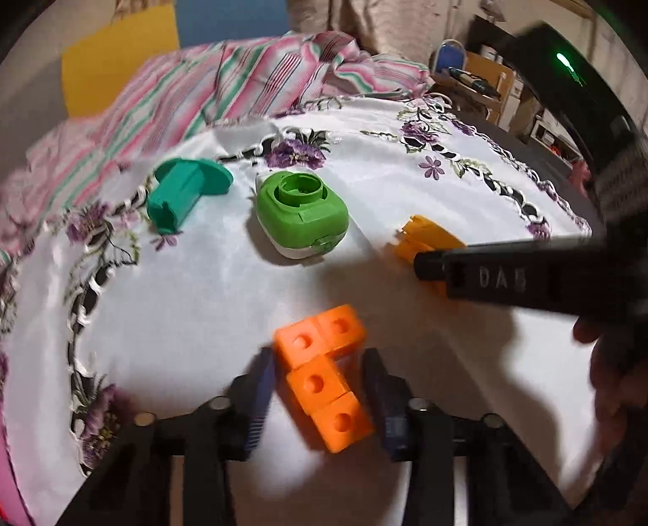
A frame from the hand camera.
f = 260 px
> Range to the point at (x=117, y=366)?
Around 4.1 inches.
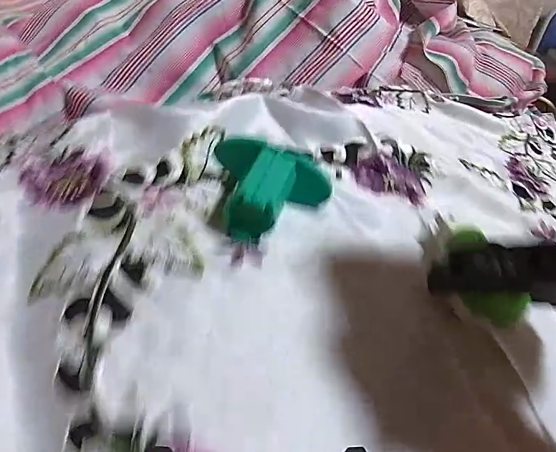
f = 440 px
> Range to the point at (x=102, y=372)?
Around 6.6 inches.
